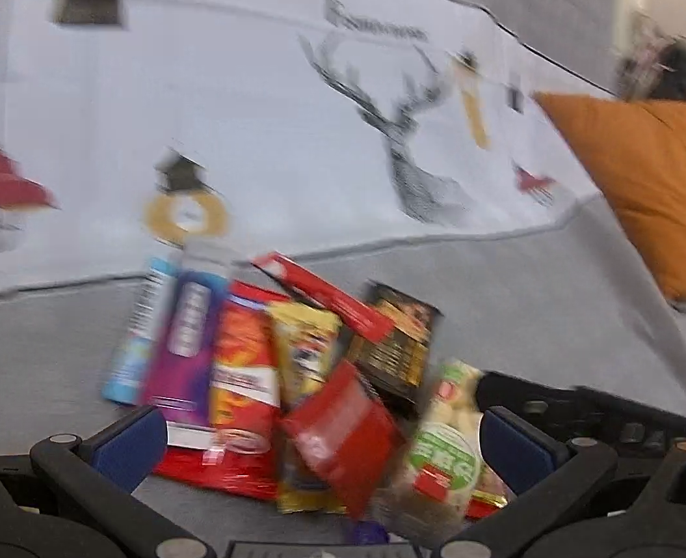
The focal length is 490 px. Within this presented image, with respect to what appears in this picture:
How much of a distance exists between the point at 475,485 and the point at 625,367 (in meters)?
0.254

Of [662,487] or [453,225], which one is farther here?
[453,225]

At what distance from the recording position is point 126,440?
0.106 meters

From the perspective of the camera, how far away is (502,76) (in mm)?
617

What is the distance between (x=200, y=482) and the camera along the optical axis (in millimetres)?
188

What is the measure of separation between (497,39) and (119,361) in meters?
0.632

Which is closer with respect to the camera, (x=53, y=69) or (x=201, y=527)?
(x=201, y=527)

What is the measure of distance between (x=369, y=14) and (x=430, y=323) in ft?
1.082

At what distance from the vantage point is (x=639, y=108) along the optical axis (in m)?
0.758

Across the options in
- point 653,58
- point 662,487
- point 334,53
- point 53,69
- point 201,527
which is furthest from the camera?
point 653,58

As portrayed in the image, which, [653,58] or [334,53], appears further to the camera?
[653,58]

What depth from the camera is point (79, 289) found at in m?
0.250

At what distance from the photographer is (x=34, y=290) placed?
23.6 centimetres

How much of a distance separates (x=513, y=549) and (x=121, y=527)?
5.9 cm

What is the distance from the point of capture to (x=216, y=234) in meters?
0.322

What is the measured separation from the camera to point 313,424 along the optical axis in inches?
7.86

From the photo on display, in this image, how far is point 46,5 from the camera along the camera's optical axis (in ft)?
0.851

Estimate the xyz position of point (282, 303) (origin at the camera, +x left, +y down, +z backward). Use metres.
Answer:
(0.034, 0.014, -0.274)

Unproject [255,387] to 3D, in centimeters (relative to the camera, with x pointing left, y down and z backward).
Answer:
(4.2, 5.3, -23.0)

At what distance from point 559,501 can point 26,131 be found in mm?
335

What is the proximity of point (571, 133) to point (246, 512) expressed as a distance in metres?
0.729

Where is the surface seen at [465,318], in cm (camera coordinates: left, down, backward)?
(-9.2, 2.9, -35.7)

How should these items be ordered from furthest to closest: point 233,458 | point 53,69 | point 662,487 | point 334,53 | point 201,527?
point 334,53 > point 53,69 > point 233,458 > point 201,527 > point 662,487
